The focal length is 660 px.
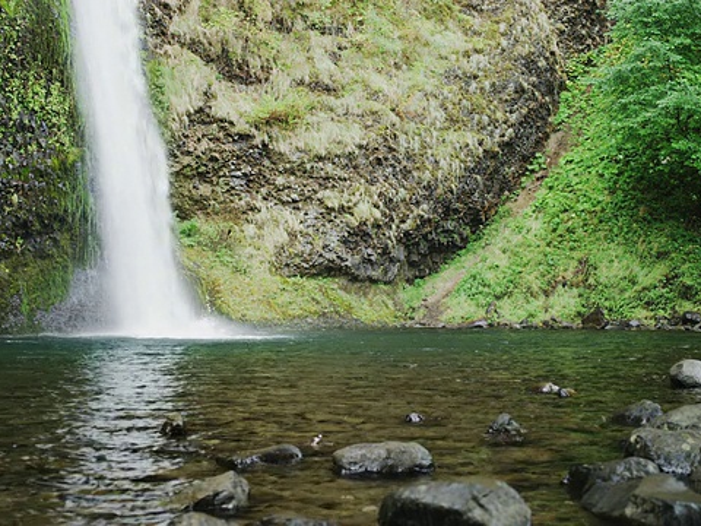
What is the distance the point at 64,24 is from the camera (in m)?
20.9

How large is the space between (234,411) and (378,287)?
18.7m

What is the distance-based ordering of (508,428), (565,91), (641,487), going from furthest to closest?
(565,91) > (508,428) > (641,487)

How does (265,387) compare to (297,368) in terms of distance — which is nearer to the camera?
(265,387)

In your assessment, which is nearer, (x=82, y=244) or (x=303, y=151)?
(x=82, y=244)

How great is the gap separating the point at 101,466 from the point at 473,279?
21119 mm

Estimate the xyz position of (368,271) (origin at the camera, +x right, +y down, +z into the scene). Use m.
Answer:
(0.70, 0.30, 25.01)

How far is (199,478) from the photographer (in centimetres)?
435

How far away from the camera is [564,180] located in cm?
2726

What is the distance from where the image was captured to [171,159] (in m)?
24.1

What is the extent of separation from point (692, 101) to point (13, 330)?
64.3 feet

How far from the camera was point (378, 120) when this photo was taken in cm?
2634

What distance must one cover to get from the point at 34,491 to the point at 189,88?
2249 centimetres

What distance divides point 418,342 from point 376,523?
11.9 m

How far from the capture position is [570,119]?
30.5 meters

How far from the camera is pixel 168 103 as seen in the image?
79.6ft

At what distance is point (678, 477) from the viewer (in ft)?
14.2

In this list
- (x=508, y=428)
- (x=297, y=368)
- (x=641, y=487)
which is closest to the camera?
(x=641, y=487)

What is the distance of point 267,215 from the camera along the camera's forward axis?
24622 millimetres

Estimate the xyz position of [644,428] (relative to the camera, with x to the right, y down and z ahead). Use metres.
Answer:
(2.19, 1.23, 4.87)

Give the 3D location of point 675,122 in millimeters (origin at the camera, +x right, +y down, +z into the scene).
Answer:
(10253, -4446, 20608)

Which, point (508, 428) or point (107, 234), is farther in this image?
point (107, 234)

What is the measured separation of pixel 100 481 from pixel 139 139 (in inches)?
778
